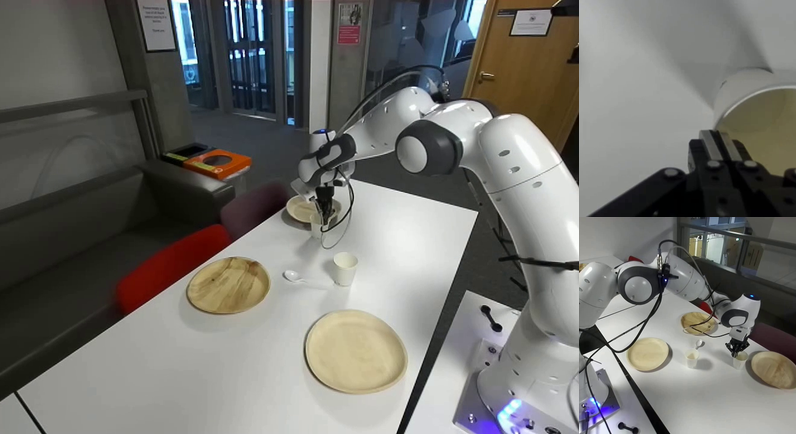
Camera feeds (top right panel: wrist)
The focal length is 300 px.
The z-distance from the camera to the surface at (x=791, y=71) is 24.3 cm.
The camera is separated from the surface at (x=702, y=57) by 23.2 cm.
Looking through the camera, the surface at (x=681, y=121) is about 25.2 cm away.
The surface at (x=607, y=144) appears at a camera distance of 25.4 cm.
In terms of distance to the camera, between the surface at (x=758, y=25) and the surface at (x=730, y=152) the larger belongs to the surface at (x=758, y=25).
